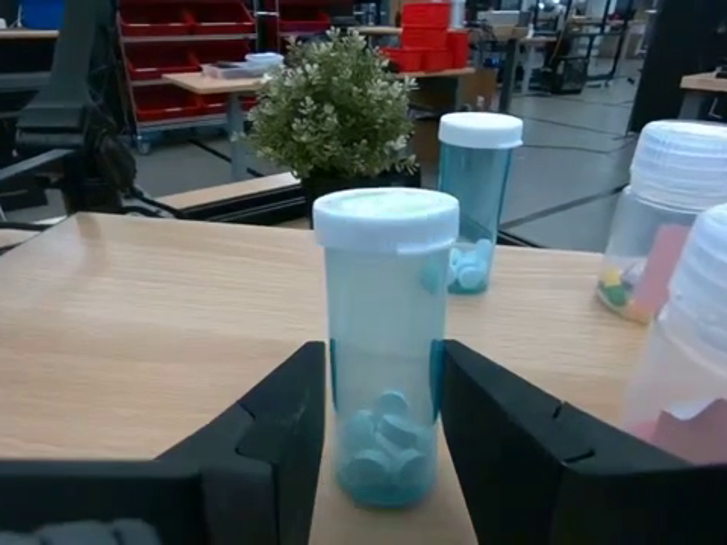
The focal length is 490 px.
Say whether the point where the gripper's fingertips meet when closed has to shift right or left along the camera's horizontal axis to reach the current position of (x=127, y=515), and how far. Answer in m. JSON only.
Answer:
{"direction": "left", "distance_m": 0.020}

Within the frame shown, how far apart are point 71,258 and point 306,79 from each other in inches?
12.75

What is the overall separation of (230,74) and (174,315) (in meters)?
2.616

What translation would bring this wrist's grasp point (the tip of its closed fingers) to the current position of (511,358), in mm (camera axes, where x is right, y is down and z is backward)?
(40, 7, -39)

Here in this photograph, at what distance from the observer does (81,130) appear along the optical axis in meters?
0.436

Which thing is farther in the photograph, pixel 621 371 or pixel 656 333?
pixel 621 371

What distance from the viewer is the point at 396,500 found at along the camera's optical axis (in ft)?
0.332

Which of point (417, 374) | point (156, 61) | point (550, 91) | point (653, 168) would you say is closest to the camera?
point (417, 374)

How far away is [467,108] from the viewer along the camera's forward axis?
347.0cm

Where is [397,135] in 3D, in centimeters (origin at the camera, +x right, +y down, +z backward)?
(3.4, -14.2, -51.2)

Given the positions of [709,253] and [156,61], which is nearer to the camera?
[709,253]

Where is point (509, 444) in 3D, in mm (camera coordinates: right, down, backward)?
(21, 25, -72)

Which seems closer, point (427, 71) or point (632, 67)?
point (427, 71)

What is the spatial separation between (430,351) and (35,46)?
4.132m

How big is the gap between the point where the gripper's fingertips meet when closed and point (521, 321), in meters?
0.075

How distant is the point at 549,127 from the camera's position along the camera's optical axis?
4625 millimetres

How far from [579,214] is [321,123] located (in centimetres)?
278.4

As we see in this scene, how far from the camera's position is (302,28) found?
4.339 meters

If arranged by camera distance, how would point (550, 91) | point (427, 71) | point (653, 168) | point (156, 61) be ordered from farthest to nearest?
1. point (550, 91)
2. point (156, 61)
3. point (427, 71)
4. point (653, 168)

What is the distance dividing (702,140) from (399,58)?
2912 millimetres

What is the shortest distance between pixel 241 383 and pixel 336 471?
0.042 metres

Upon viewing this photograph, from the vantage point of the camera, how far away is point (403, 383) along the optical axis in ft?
0.308

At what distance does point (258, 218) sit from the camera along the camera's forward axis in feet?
1.928

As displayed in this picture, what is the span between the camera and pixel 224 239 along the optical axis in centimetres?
21.8

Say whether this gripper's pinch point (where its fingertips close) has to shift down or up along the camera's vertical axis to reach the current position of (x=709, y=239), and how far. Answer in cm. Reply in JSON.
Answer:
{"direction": "up", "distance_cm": 2.4}

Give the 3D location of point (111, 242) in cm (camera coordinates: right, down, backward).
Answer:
(-11.4, -1.3, -21.3)

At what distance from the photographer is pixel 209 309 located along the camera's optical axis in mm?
166
